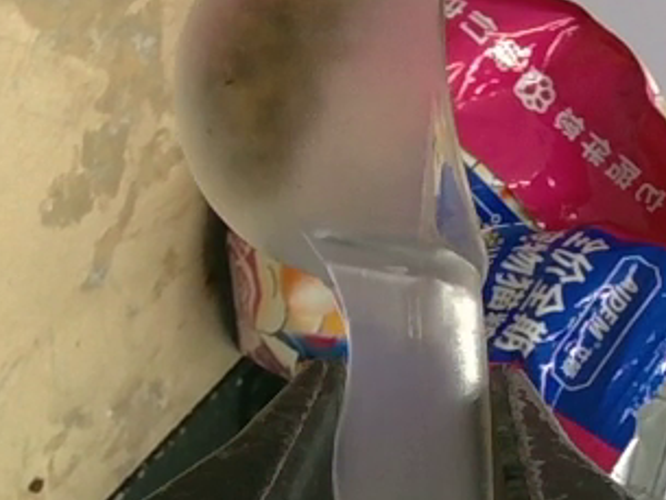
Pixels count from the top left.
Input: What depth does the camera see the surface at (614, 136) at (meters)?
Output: about 0.480 metres
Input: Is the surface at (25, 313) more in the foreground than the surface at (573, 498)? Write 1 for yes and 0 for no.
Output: 0
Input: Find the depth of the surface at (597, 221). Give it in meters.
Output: about 0.463 metres
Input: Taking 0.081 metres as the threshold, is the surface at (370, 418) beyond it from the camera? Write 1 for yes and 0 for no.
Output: 1
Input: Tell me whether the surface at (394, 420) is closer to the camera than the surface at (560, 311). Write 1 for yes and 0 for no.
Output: 1
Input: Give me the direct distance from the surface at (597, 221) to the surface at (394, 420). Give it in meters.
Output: about 0.359 metres
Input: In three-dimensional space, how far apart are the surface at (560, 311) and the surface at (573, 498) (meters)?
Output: about 0.347 metres
